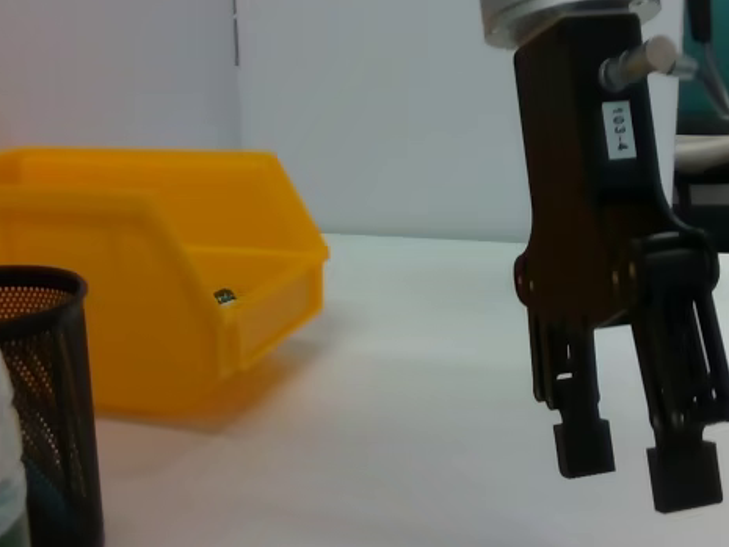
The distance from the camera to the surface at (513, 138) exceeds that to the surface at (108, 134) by 5.0 in.
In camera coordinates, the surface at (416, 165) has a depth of 34.7 in.
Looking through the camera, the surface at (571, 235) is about 12.5 in away.
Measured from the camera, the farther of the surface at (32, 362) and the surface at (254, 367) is the surface at (254, 367).
